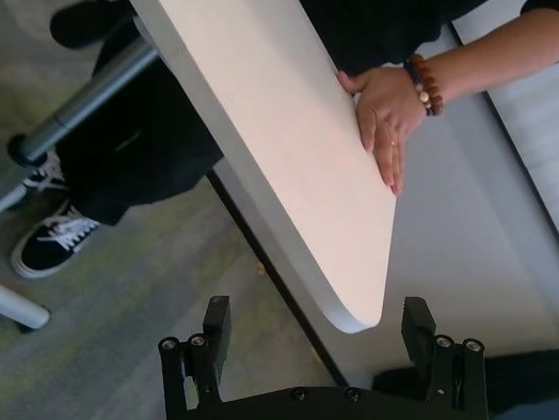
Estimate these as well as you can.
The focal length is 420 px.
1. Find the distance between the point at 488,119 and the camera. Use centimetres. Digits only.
127.1
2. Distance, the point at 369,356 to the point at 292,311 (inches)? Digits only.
14.2
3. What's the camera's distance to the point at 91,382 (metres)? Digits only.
0.957
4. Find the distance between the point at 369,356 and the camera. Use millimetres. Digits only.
1729
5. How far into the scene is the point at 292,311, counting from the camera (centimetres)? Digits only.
176.0
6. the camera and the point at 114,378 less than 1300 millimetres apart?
yes
